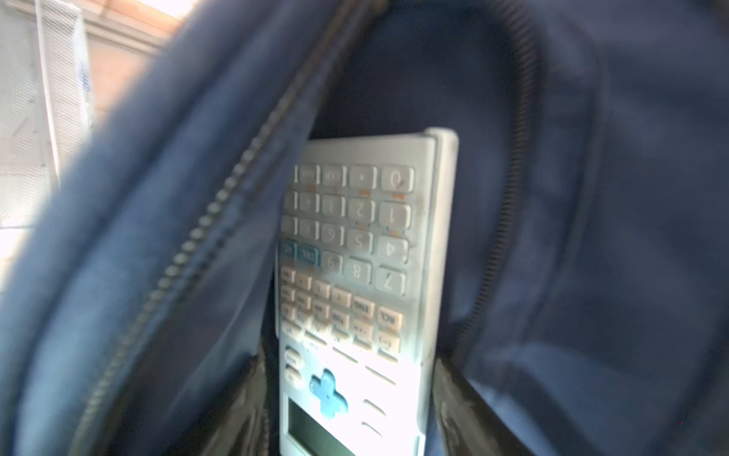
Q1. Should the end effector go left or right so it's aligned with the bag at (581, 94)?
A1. right

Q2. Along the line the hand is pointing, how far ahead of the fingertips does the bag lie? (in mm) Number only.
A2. 21

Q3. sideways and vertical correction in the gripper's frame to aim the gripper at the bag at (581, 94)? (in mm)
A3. right by 70 / up by 85

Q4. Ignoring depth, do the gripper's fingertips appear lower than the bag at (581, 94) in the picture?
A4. yes

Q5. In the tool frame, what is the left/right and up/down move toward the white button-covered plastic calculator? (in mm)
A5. right by 6 / up by 37

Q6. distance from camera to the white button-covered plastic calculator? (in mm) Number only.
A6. 88

